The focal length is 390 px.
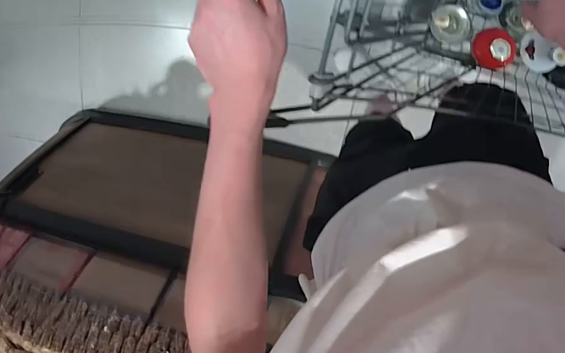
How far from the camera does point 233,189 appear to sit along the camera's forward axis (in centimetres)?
35.5

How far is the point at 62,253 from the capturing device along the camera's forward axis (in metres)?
0.97

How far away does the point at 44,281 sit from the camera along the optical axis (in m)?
0.86

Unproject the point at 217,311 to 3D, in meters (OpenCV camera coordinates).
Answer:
(-0.062, 0.117, 0.336)

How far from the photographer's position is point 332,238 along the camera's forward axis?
500 millimetres

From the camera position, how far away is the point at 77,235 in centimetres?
104.5

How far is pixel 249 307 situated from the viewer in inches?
13.91

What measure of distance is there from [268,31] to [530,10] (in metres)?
0.40

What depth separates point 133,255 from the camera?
1015 mm

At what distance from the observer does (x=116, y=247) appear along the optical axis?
1027 mm

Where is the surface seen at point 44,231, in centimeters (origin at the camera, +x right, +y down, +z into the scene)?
(-75.5, 11.8, 104.7)

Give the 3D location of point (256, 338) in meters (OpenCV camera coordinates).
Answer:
(-0.029, 0.148, 0.344)

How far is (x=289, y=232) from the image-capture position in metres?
1.06

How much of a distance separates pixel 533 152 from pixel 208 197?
0.46 m
